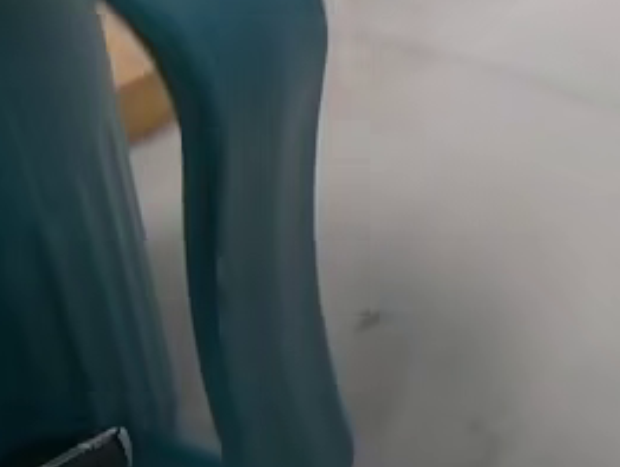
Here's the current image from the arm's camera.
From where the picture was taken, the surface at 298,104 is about 3.1 in away.
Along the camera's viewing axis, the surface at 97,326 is 3.8 in out.
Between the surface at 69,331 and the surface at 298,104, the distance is 1.3 in.
